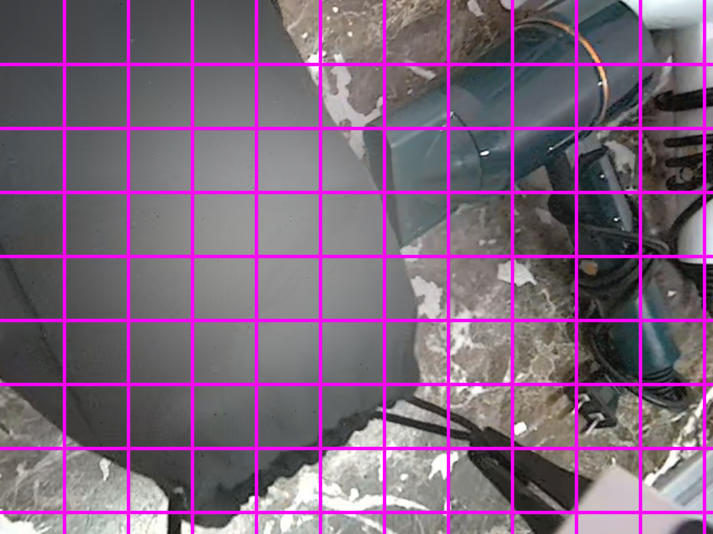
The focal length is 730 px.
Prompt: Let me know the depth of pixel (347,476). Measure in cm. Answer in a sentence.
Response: The camera sees pixel (347,476) at a depth of 40.3cm.

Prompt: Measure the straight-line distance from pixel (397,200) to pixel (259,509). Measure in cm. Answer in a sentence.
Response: The 3D distance between pixel (397,200) and pixel (259,509) comes to 16.1cm.

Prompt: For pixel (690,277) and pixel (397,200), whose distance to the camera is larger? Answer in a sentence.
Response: Of pixel (690,277) and pixel (397,200), the camera is farther from pixel (690,277).

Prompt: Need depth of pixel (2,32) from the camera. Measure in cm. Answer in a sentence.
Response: The distance from the camera to pixel (2,32) is 24.5cm.

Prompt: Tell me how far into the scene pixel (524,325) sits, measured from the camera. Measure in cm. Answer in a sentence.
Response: Along the camera's viewing axis, pixel (524,325) is 46.6cm out.

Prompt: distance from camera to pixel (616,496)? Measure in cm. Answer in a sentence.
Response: Pixel (616,496) lies at roughly 19.7cm from the camera.

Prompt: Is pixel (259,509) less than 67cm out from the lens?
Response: yep

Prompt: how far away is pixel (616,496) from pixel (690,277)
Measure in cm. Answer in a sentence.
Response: Pixel (690,277) and pixel (616,496) are 35.4cm apart.

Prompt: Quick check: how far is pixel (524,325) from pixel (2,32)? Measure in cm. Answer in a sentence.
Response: The Euclidean distance from pixel (524,325) to pixel (2,32) measures 33.2cm.

